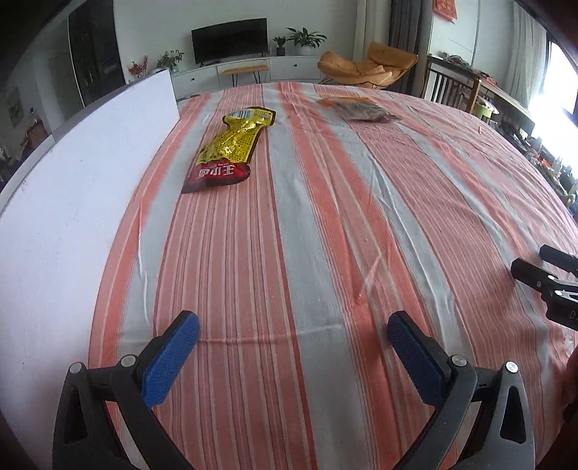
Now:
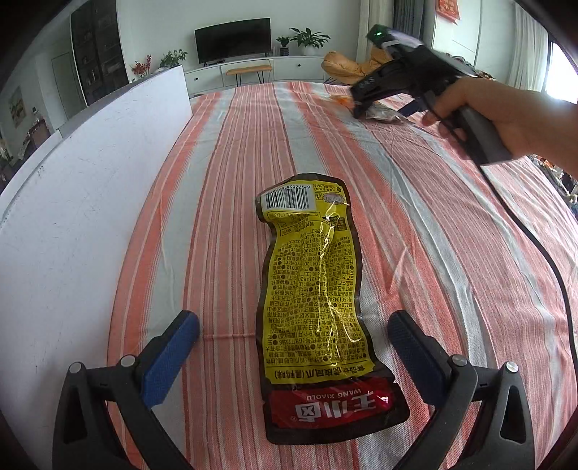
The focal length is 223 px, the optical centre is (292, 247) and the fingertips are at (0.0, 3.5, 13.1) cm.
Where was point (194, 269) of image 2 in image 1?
[166, 274]
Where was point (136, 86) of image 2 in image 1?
[125, 90]
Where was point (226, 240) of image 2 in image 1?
[197, 245]
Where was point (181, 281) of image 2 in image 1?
[154, 286]
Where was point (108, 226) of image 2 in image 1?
[92, 231]
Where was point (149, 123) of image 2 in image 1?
[135, 127]
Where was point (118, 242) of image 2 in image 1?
[101, 247]
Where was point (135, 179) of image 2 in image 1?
[118, 184]
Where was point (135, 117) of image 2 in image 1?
[122, 121]
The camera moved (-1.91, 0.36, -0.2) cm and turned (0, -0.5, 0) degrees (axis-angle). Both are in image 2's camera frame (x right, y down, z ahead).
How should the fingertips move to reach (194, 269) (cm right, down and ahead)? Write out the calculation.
Match in image 1: (166, 274)
Lens distortion: too large to triangulate
Depth ≈ 13.0 cm
Right of the camera ≈ -6.1 cm
Down from the camera ≈ 1.4 cm
Offset = (right, down, depth) − fingertips = (-6.1, 1.4, 13.0) − (0.0, 3.5, 13.1) = (-6.1, -2.1, -0.1) cm
Between the fingers? no
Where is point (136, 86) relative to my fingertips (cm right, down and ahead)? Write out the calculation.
Match in image 1: (125, 90)
Lens distortion: too large to triangulate
Depth ≈ 13.1 cm
Right of the camera ≈ -15.0 cm
Down from the camera ≈ -15.6 cm
Offset = (right, down, depth) − fingertips = (-15.0, -15.6, 13.1) − (0.0, 3.5, 13.1) = (-15.0, -19.1, 0.0) cm
Between the fingers? no
